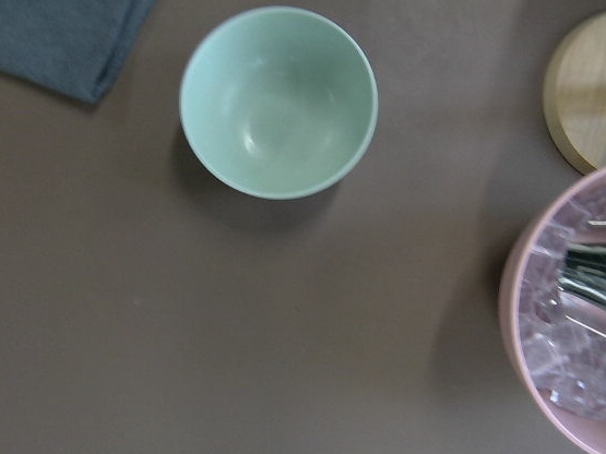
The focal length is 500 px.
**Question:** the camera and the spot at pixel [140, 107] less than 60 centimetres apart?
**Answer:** yes

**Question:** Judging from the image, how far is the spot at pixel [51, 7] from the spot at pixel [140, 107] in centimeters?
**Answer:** 10.4 centimetres

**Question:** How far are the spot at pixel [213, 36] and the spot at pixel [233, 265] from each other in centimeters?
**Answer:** 16.9 centimetres

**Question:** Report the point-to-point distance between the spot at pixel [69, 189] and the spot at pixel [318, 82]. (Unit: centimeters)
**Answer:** 21.3 centimetres

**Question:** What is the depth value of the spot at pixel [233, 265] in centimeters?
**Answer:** 40.0 centimetres

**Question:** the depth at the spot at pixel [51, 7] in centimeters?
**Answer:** 40.8 centimetres

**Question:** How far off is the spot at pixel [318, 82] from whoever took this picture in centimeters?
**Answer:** 39.5 centimetres

